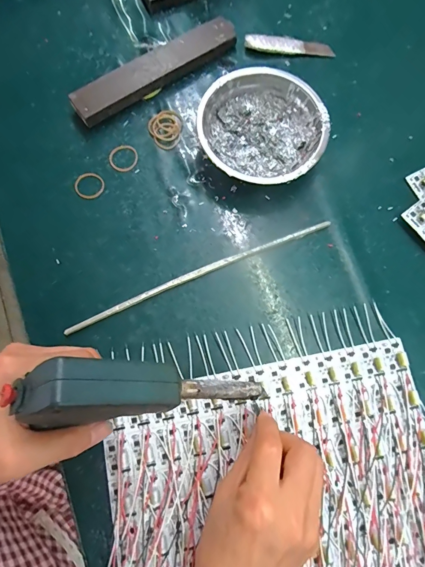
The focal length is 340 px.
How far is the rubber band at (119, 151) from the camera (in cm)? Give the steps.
Edge pixels: (108, 158), (138, 158)
True span ≈ 3.2 cm
Apparent span = 138 - 108 = 30 px
Distance from the camera = focal length · true span / apparent span = 340 · 3.2 / 30 = 36.3 cm
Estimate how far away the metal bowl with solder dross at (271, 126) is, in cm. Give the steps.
Edge pixels: (196, 125), (330, 125)
True span ≈ 13.8 cm
Apparent span = 330 - 196 = 134 px
Distance from the camera = focal length · true span / apparent span = 340 · 13.8 / 134 = 35.0 cm
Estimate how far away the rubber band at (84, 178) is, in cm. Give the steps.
Edge pixels: (73, 186), (105, 186)
True span ≈ 3.3 cm
Apparent span = 105 - 73 = 32 px
Distance from the camera = focal length · true span / apparent span = 340 · 3.3 / 32 = 35.1 cm
